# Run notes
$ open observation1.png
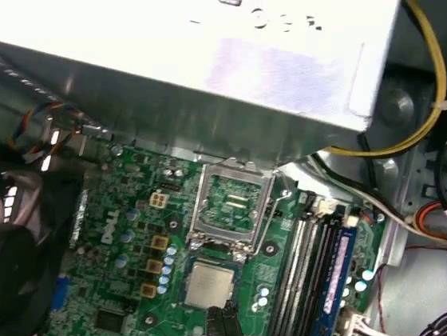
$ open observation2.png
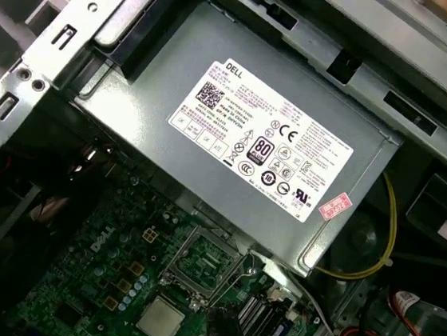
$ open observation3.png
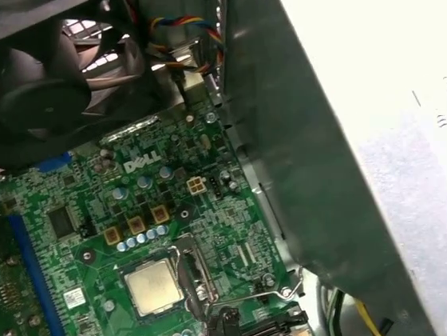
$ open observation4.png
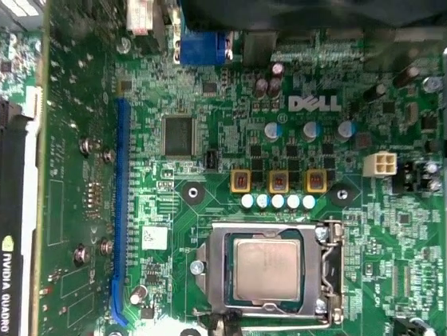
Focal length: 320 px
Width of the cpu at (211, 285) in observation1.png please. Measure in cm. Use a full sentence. The cpu at (211, 285) in observation1.png measures 3.3 centimetres across.
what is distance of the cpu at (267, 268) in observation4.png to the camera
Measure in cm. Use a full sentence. The distance from the camera to the cpu at (267, 268) in observation4.png is 15.5 centimetres.
